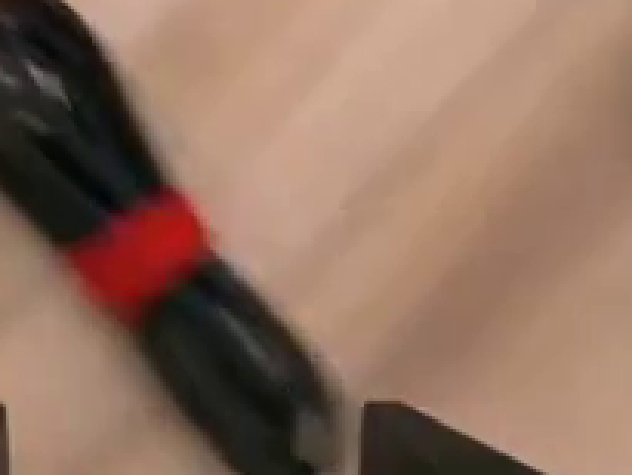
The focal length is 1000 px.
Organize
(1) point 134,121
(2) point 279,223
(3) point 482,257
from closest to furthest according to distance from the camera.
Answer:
(1) point 134,121, (2) point 279,223, (3) point 482,257

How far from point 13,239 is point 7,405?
0.04 metres

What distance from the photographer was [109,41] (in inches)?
9.11

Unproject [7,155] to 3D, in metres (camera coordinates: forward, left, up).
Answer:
(0.205, 0.065, 0.018)

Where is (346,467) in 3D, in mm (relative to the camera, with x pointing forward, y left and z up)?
(240, -6, -54)

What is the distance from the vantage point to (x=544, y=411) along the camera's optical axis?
0.27 metres

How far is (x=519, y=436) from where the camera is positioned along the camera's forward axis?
0.855 ft

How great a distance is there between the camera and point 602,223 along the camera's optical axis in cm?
28.0

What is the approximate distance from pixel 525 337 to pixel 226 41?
10.5cm

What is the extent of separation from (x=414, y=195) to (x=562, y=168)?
0.144 feet

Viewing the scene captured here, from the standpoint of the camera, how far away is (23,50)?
20.8cm

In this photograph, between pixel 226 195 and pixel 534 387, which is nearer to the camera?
pixel 226 195

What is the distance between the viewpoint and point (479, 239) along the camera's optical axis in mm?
264

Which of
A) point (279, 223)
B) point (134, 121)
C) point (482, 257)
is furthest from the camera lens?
point (482, 257)

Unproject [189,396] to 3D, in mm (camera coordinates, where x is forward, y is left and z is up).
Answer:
(212, 27, -34)

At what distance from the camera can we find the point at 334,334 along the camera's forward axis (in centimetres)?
24.4

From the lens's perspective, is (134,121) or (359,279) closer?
(134,121)

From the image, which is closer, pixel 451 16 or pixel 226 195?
pixel 226 195

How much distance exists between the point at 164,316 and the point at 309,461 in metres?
0.05

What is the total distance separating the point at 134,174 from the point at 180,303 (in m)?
0.03

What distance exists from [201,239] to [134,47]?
52 mm

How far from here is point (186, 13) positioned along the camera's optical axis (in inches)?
9.47

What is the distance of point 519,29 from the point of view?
0.28 meters
